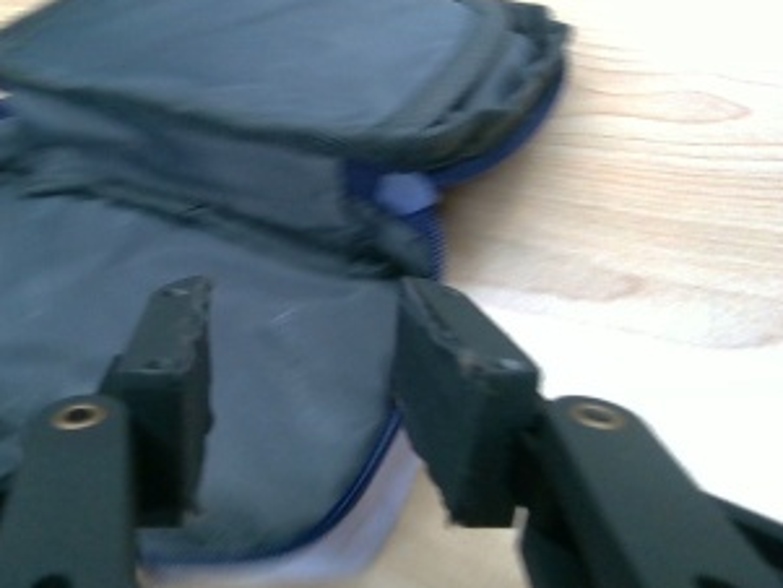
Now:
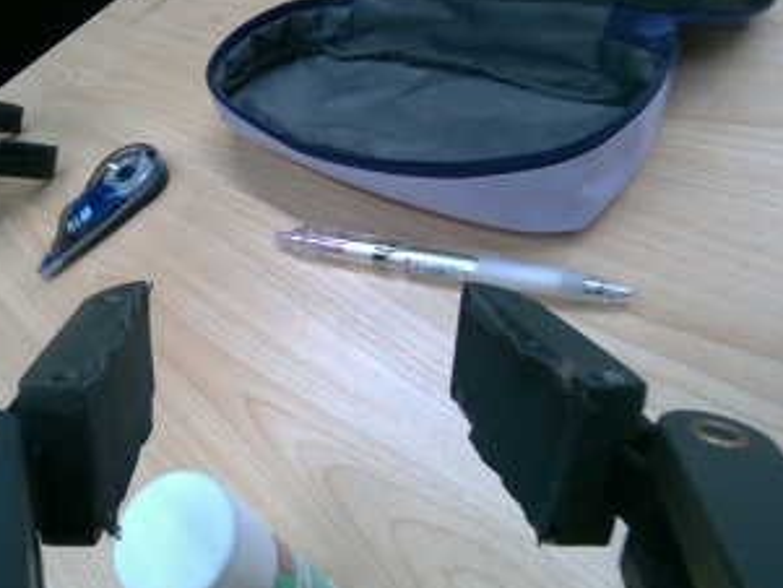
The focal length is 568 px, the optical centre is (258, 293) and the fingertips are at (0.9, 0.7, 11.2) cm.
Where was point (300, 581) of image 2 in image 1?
out of view
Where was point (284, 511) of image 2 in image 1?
out of view
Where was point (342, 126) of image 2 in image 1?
[31, 350]
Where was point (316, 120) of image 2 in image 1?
out of view
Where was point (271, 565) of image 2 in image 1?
out of view
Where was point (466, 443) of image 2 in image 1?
out of view
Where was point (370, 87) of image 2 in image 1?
[63, 254]
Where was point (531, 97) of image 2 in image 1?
[272, 270]
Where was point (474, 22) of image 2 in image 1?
[177, 153]
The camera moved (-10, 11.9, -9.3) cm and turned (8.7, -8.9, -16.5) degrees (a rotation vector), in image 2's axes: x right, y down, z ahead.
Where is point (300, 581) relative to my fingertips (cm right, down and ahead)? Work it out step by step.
In image 1: out of view, so can't triangulate
Depth by eye ≈ 13.6 cm
Right of the camera = (x − centre x) × depth ÷ focal length = (300 − 258) × 13.6 ÷ 568 = 1.0 cm
Down from the camera = (y − centre y) × depth ÷ focal length = (581 − 293) × 13.6 ÷ 568 = 6.9 cm
Offset = (right, down, depth) − fingertips = (1.0, 6.9, 13.6) − (0.9, 0.7, 11.2) = (0.1, 6.2, 2.4) cm
Between the fingers? no
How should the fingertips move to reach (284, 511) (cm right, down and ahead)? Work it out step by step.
In image 1: out of view, so can't triangulate
Depth by eye ≈ 20.1 cm
Right of the camera = (x − centre x) × depth ÷ focal length = (284 − 258) × 20.1 ÷ 568 = 0.9 cm
Down from the camera = (y − centre y) × depth ÷ focal length = (511 − 293) × 20.1 ÷ 568 = 7.7 cm
Offset = (right, down, depth) − fingertips = (0.9, 7.7, 20.1) − (0.9, 0.7, 11.2) = (0.0, 7.0, 8.9) cm
Between the fingers? no
